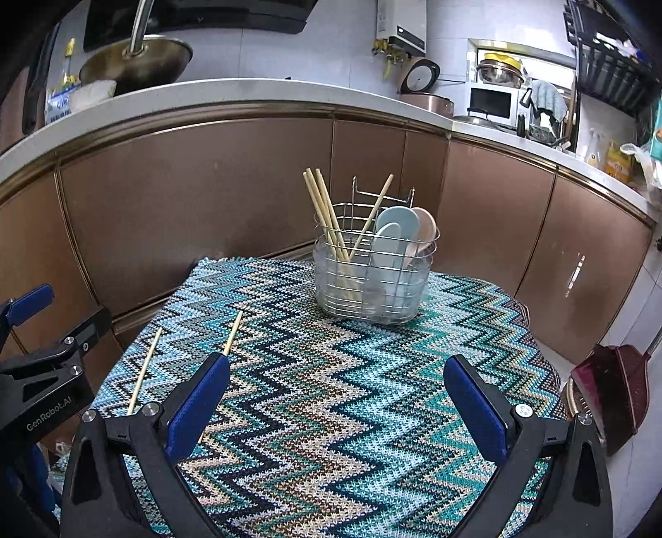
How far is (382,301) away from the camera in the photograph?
31.1 cm

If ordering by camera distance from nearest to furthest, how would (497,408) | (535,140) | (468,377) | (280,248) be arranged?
(497,408) < (468,377) < (280,248) < (535,140)

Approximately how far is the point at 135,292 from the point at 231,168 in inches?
11.75

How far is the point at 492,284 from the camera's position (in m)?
0.42

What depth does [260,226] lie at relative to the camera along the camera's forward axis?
1.675ft

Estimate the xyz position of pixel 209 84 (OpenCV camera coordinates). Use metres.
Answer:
(-0.210, -0.326, 0.286)

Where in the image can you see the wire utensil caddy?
(374, 269)

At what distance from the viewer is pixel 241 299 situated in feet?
1.19

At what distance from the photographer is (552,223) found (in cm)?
64.1

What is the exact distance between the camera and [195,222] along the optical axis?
16.10 inches

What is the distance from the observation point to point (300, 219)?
57.4 cm

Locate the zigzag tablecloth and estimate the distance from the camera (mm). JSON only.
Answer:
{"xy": [331, 392], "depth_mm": 248}

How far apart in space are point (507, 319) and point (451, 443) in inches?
9.57

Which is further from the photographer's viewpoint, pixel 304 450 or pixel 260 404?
pixel 260 404

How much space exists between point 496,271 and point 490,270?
2.5 centimetres

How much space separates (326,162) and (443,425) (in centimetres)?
54.8

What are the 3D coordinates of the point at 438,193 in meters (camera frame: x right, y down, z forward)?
(0.417, -0.366, 0.948)

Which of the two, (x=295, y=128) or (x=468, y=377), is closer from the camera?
(x=468, y=377)

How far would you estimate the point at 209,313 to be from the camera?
337 mm
